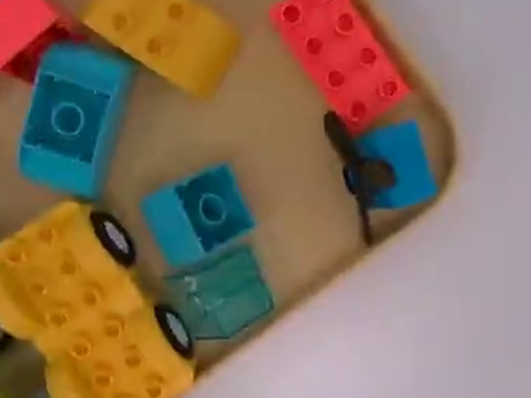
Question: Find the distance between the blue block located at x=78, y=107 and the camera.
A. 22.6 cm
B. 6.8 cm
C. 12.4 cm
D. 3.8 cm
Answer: A.

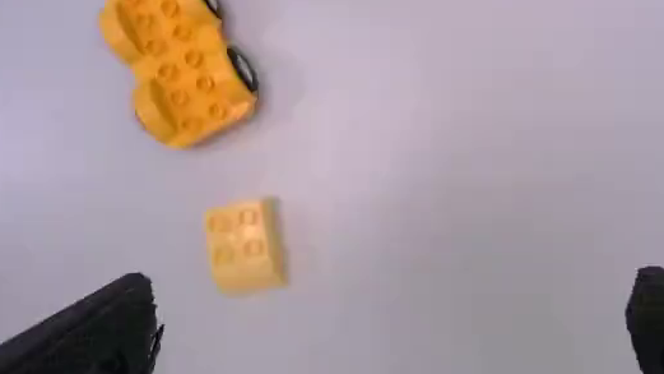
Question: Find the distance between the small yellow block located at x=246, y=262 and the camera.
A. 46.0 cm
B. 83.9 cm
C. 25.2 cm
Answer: C.

